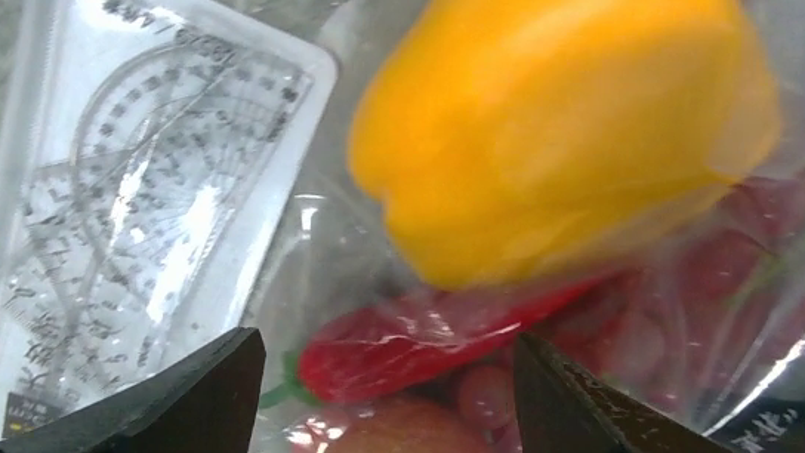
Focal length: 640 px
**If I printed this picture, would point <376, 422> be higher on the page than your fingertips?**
no

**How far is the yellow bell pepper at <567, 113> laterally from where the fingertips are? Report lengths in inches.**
right: 1.3 in

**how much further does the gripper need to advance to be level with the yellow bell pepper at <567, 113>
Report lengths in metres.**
0.013 m

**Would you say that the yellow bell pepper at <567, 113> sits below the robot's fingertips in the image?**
no

